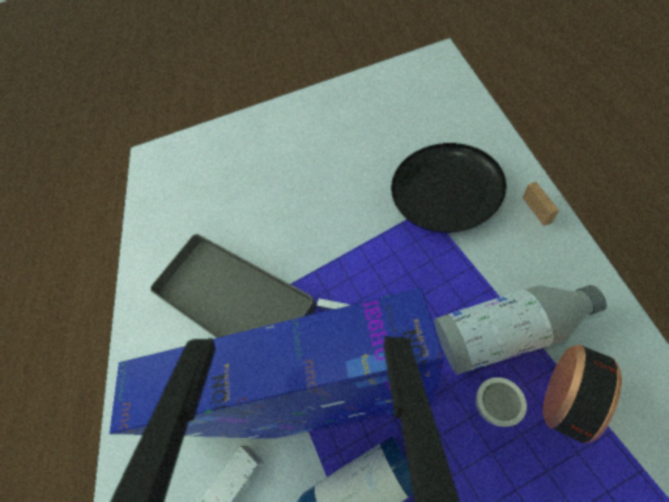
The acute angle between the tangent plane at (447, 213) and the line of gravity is 90 deg.
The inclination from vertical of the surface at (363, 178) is 90 deg.
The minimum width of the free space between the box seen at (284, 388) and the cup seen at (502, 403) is 4.5 cm.
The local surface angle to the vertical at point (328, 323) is 90 deg.
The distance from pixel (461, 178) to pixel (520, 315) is 24.1 cm.
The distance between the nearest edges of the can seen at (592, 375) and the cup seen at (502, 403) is 1.8 cm.
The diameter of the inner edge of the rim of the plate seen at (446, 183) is 15.6 cm.
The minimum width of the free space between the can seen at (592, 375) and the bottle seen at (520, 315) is 1.0 cm.
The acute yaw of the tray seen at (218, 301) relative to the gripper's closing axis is 33 deg.
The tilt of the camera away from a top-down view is 31 deg.
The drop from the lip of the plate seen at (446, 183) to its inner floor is 1.8 cm.
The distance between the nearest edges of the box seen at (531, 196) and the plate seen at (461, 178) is 2.4 cm.
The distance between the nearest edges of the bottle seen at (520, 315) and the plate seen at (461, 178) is 10.5 cm.
